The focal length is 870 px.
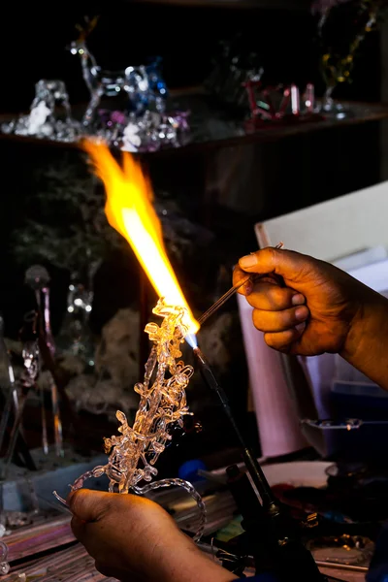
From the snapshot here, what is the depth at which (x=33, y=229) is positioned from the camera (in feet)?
10.4

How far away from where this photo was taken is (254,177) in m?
3.54

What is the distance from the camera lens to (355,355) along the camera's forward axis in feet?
5.15

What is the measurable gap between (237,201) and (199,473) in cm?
167

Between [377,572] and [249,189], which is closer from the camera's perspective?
[377,572]

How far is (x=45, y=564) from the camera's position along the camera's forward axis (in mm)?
1544

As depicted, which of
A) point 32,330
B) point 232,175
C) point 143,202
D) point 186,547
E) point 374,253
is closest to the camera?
point 186,547

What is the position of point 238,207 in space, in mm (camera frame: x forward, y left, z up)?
(3398, -172, 328)

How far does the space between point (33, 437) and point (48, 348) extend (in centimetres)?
49

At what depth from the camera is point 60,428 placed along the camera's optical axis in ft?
7.81

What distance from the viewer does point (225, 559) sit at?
141 centimetres

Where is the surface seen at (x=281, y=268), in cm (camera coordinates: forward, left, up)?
(147, -15, 4)

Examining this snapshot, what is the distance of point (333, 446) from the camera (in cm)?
205

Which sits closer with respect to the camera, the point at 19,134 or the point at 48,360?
the point at 48,360

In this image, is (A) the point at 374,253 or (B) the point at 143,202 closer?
(B) the point at 143,202

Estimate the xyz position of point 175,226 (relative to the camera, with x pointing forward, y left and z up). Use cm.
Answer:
(300, 7, 22)

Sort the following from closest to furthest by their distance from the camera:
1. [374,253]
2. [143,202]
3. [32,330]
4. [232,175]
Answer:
[143,202]
[32,330]
[374,253]
[232,175]

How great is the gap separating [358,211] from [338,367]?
2.61ft

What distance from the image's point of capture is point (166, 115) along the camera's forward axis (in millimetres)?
2779

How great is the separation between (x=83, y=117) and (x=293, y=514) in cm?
181

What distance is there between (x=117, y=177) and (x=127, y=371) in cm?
139

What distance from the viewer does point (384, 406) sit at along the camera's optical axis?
1.96 meters

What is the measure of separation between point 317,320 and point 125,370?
1.54 m
